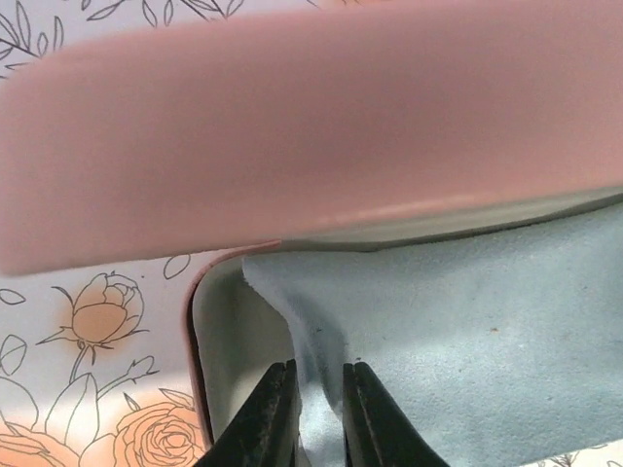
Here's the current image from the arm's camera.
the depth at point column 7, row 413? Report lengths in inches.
about 4.1 inches
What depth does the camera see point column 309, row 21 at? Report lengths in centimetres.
about 10.2 centimetres
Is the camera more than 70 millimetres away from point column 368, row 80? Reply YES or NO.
YES
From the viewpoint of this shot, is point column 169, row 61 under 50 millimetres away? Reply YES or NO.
NO
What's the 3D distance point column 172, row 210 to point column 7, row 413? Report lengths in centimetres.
about 6.6 centimetres
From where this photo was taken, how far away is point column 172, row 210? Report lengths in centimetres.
about 10.0 centimetres
